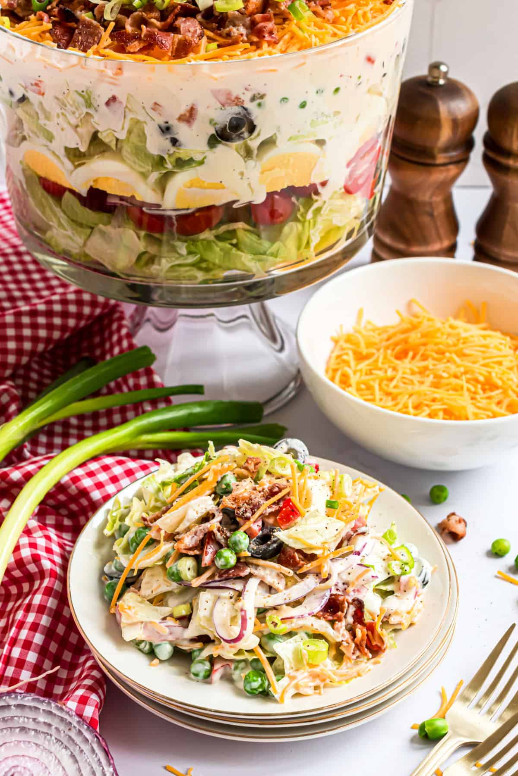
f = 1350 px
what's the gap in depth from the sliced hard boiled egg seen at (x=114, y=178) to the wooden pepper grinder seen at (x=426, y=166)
approx. 22.8 cm

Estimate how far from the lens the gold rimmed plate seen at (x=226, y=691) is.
approx. 67.2 cm

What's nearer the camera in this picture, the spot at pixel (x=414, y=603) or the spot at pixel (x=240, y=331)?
the spot at pixel (x=414, y=603)

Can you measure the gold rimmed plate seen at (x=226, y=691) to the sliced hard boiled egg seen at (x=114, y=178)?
approx. 28.0 cm

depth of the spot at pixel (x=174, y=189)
approx. 73.5 cm

